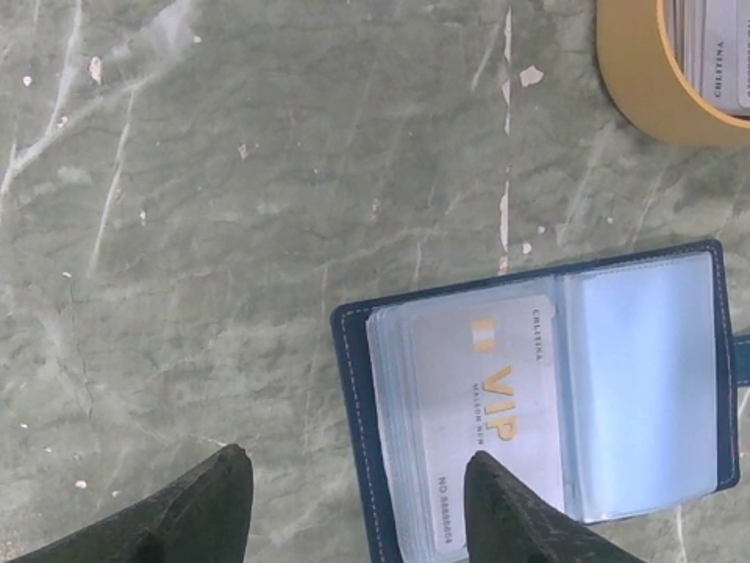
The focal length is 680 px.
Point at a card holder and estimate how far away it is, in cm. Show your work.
Position in the image: (636, 301)
Opposite edges: (562, 267), (607, 518)
Size in pixels = √((607 − 562)² + (518 − 267)²) = 255 px
Physical size ≈ 9.8 cm
Depth = focal length × physical size / size in pixels = 680 × 9.8 / 255 = 26.1 cm
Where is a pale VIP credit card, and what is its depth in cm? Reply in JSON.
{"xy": [485, 344], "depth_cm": 23.5}
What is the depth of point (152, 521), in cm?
9.7
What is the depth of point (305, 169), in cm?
22.5
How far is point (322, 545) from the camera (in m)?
0.246
